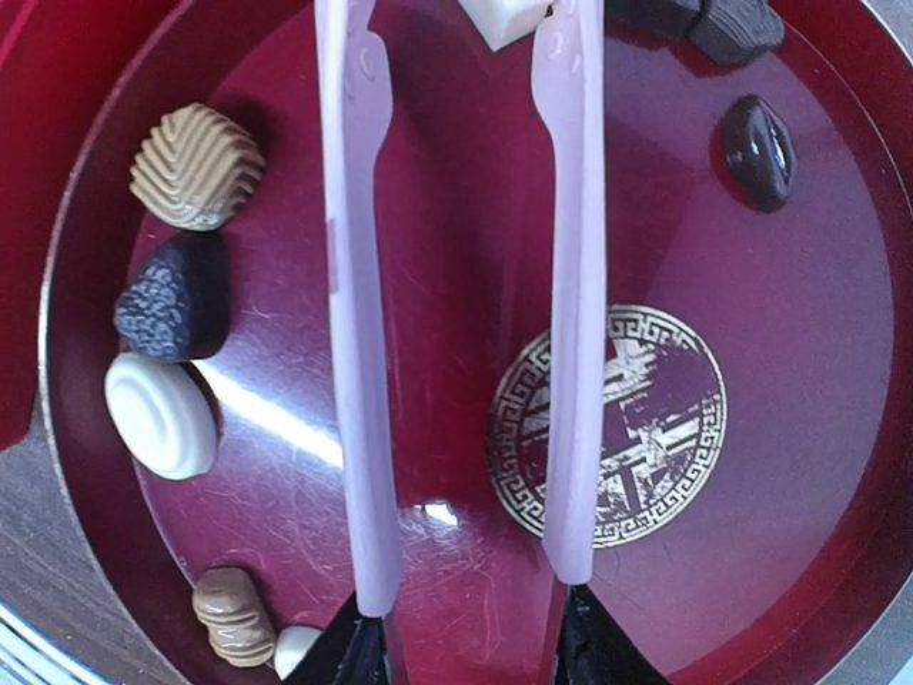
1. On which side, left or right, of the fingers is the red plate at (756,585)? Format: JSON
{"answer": "right"}
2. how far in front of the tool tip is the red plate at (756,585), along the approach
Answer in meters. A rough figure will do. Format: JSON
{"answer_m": 0.03}
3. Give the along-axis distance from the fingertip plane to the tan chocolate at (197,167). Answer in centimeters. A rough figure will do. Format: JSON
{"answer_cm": 4}
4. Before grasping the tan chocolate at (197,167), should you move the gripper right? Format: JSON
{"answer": false}
